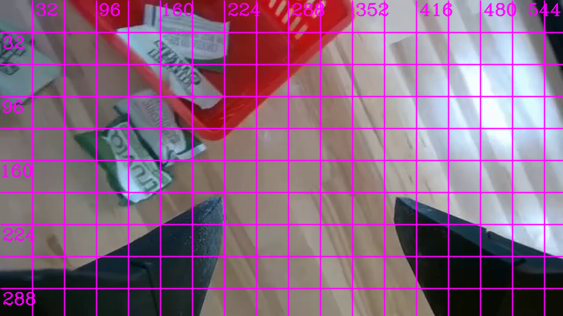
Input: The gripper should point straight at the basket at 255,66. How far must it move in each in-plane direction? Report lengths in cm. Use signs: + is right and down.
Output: -3.3, -4.6
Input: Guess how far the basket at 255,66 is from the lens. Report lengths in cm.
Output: 19.9
